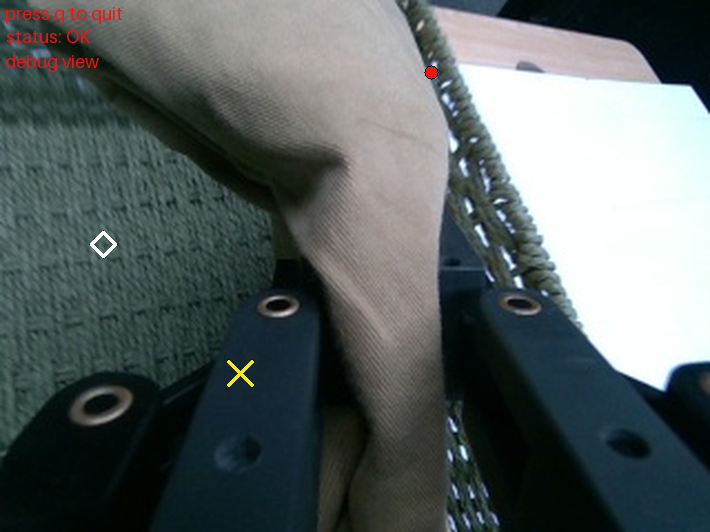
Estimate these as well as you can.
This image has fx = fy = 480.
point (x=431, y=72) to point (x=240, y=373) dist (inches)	6.4
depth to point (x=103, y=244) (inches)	8.3
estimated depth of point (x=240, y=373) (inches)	2.6
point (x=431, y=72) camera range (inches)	7.5
